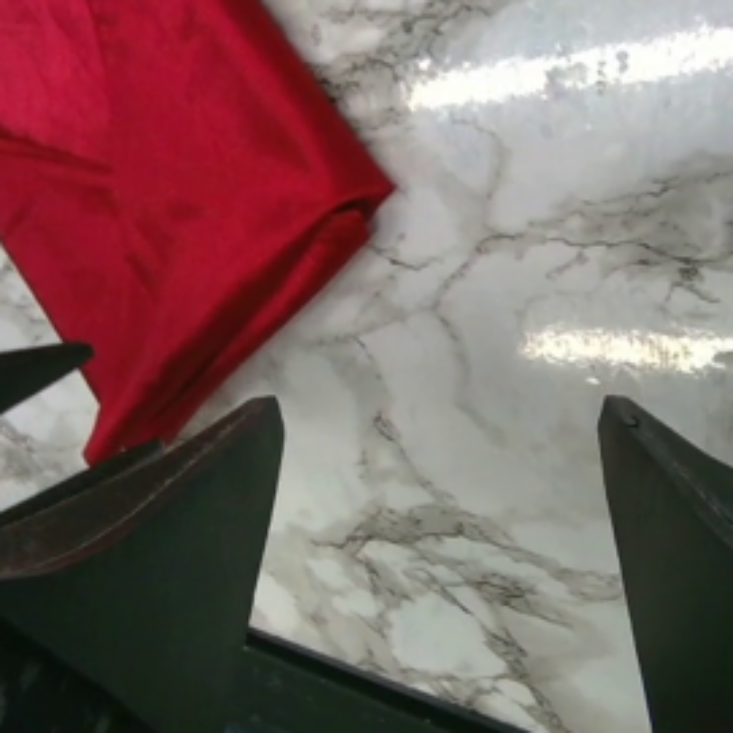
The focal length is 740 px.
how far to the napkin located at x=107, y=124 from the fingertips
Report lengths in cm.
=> The gap from the gripper tips to the napkin located at x=107, y=124 is around 27.1 cm.
